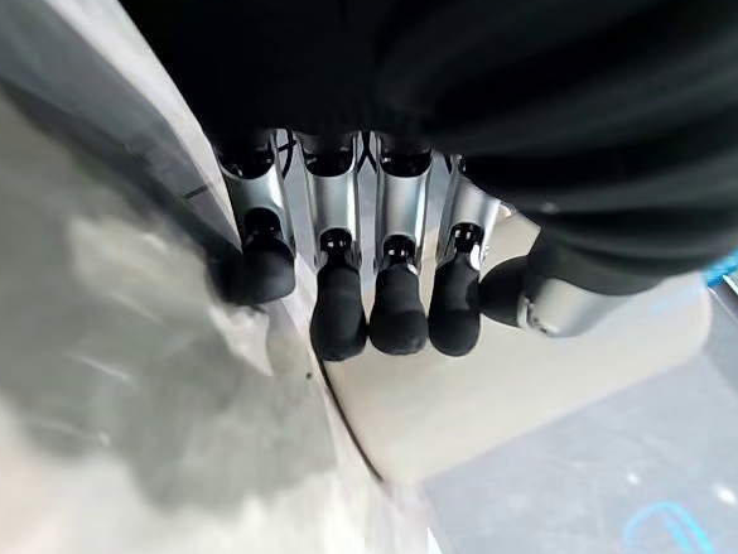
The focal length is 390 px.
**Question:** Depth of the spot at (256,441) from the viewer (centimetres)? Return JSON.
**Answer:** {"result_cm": 11}

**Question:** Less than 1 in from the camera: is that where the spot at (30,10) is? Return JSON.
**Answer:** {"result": false}

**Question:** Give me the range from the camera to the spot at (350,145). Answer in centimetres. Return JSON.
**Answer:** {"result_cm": 12}

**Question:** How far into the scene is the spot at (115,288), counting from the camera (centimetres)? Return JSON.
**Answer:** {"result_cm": 8}

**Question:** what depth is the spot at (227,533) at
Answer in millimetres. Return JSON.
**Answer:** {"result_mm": 81}

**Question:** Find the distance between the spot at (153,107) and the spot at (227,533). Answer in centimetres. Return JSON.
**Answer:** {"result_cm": 15}

